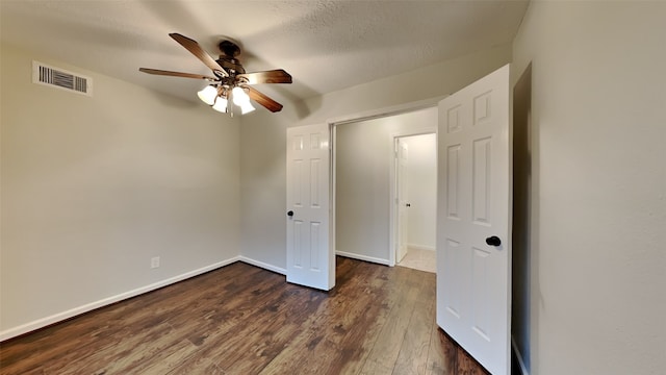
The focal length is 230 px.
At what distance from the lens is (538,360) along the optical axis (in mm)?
1251

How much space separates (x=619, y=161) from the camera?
2.35ft

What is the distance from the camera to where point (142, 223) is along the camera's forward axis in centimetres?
266

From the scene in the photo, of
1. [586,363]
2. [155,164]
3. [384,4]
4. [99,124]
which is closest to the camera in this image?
[586,363]

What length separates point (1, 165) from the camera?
183cm

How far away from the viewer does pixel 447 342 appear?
184 cm

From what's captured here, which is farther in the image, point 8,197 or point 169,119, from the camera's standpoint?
point 169,119

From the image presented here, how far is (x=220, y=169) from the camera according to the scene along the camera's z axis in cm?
346

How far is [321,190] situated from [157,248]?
2.15m

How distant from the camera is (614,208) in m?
0.73

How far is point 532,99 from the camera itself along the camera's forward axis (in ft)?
4.52

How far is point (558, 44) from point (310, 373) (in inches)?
92.6

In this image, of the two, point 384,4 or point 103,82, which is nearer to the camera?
point 384,4

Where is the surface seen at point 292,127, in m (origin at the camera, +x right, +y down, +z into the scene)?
(-0.54, -0.80, 3.02)

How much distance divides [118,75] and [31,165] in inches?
44.0

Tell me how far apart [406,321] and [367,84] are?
2454 millimetres

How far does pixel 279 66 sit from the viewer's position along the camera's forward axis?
2.14m

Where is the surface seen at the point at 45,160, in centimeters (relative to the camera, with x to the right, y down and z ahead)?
(-259, -24, 203)

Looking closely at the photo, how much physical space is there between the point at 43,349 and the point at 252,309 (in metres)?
1.53

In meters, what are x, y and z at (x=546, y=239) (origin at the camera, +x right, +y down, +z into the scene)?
(1.12, 0.27, 1.18)

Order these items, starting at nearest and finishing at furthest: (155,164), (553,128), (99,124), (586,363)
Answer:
(586,363), (553,128), (99,124), (155,164)

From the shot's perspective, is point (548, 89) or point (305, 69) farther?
point (305, 69)

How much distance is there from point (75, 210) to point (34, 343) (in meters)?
1.10
